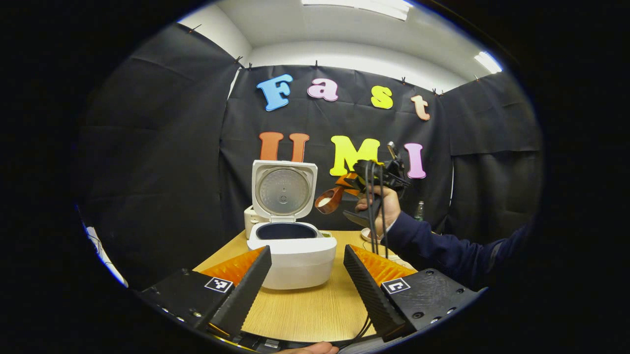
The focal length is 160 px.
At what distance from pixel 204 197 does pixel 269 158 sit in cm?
46.6

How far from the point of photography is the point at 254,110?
34.75 inches

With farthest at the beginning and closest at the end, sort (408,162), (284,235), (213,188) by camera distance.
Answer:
(408,162), (213,188), (284,235)

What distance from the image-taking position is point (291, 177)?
20.30 inches

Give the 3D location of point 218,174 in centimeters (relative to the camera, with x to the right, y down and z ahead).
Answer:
(-58.2, -2.1, 82.3)

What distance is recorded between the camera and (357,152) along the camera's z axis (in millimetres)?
942

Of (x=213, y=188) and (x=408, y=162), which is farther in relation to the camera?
(x=408, y=162)

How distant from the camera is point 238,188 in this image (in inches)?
33.96

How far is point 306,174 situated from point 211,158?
0.626m

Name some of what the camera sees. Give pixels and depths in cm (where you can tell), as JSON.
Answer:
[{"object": "white rice cooker", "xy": [292, 255], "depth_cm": 28.1}, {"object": "wooden spoon", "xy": [328, 199]}, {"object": "wooden table", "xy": [315, 309]}]

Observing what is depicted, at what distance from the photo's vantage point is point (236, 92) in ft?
2.759

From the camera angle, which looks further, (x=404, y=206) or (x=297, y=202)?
(x=404, y=206)

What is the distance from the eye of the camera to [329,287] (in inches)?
12.85

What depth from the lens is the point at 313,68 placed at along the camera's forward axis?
35.90 inches

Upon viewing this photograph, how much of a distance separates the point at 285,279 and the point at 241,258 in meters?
0.259

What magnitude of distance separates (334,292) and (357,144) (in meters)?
0.890

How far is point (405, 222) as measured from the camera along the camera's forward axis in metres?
0.259

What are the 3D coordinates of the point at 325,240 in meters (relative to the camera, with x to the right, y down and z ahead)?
(0.026, 0.171, 0.344)
